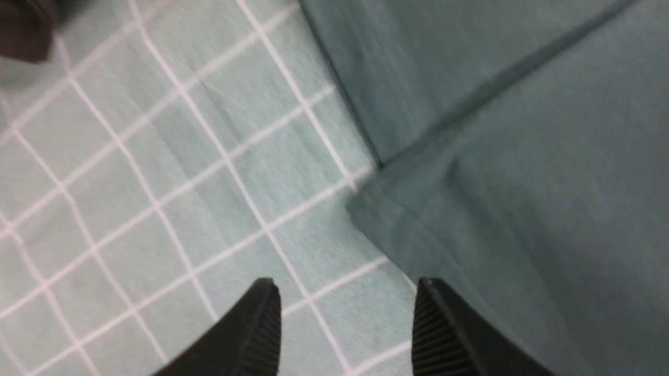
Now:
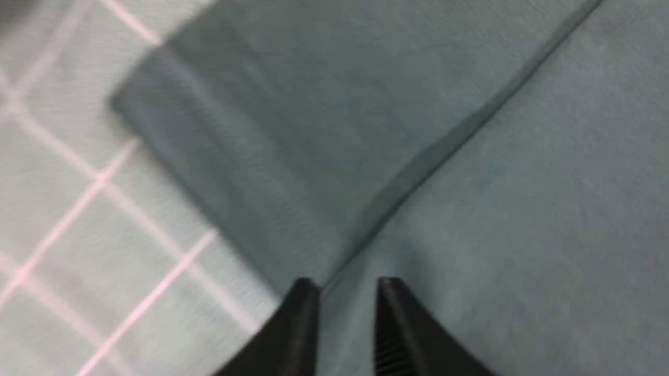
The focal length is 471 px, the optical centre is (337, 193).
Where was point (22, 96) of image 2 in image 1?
out of view
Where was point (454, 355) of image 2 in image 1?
on the gripper
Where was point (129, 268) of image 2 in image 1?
[275, 93]
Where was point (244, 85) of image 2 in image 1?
out of view
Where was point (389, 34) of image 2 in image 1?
out of view
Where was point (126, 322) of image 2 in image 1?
[260, 134]
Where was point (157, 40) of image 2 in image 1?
out of view
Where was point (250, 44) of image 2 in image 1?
out of view
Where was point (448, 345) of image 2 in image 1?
on the gripper
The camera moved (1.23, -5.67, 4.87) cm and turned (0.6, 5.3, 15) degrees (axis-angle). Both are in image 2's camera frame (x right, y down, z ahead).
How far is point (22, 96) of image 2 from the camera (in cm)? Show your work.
Same point in image 1: out of view, so can't triangulate
Estimated depth ≈ 15.4 cm
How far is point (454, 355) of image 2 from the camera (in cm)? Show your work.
Same point in image 1: it moves with the camera, so can't triangulate
Estimated depth ≈ 8.0 cm
